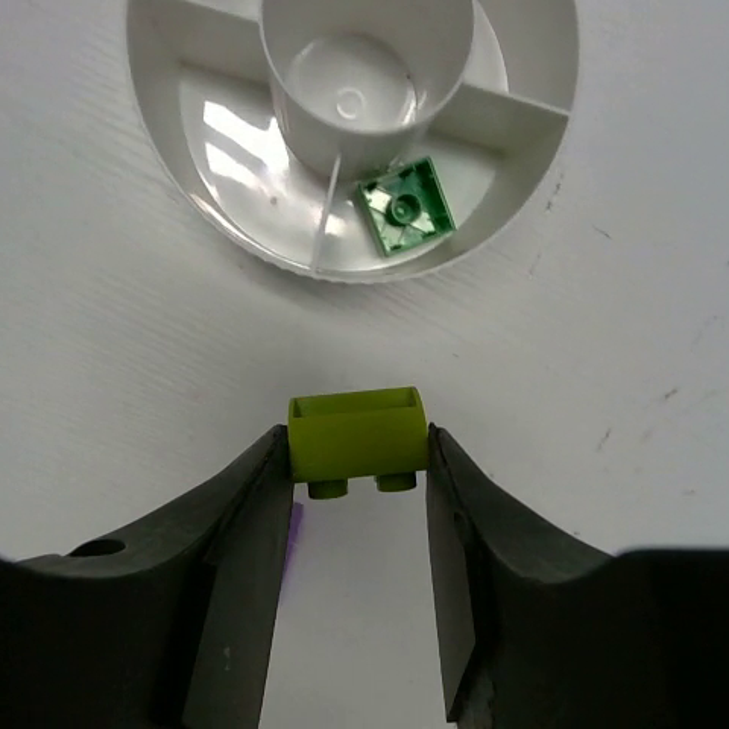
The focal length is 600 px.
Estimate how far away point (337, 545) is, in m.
0.32
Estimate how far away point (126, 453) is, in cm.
29.6
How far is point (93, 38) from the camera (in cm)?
26.2
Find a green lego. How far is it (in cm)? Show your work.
Pixel: (404, 204)
Edges: (369, 222), (442, 193)
Size in pixels = √((442 − 369)² + (222 − 193)²) = 79 px
Physical size ≈ 3.3 cm
Depth = focal length × physical size / size in pixels = 600 × 3.3 / 79 = 25.1 cm
